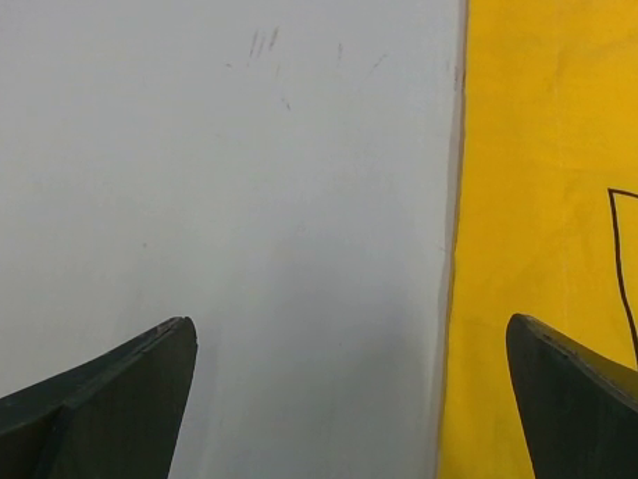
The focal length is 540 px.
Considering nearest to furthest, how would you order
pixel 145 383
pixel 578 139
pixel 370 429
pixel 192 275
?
pixel 145 383
pixel 370 429
pixel 192 275
pixel 578 139

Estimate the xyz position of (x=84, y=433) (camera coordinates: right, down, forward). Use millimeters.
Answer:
(-39, 32, 90)

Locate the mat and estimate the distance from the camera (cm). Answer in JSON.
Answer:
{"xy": [588, 95], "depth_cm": 24.0}

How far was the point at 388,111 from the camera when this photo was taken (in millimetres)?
240

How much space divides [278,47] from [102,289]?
13.6 centimetres

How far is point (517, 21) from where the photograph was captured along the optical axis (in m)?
0.261

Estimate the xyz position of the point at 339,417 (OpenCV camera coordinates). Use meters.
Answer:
(0.007, 0.060, 0.181)

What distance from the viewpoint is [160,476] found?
0.124 metres

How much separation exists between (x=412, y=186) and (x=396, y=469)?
0.109 m

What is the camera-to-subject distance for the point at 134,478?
10.9 centimetres

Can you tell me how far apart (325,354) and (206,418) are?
0.046 meters

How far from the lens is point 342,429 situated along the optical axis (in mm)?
179

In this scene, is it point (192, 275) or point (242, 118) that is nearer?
point (192, 275)

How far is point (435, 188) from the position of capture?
22.1cm

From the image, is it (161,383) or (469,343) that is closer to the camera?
(161,383)

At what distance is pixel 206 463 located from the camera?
6.93 inches

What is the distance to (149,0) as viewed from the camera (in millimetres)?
276

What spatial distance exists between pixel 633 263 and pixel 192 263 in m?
0.169
